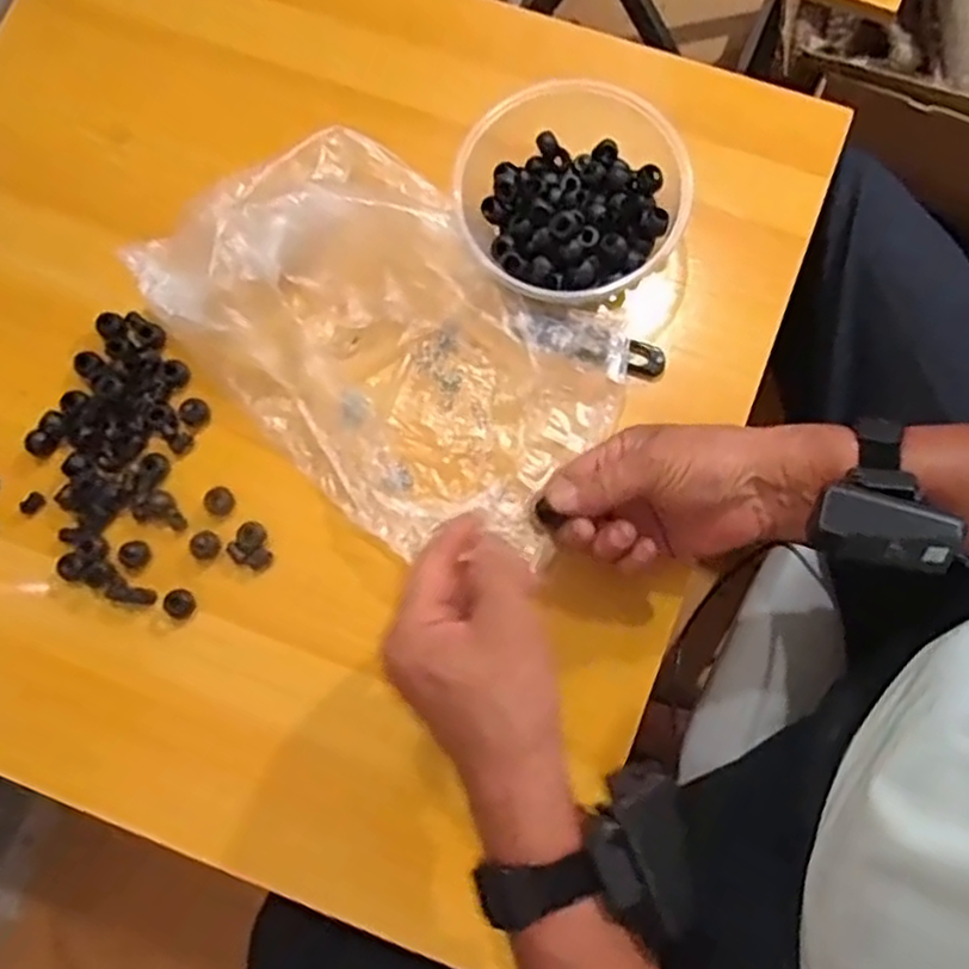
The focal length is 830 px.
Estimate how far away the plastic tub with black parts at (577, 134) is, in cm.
53.8
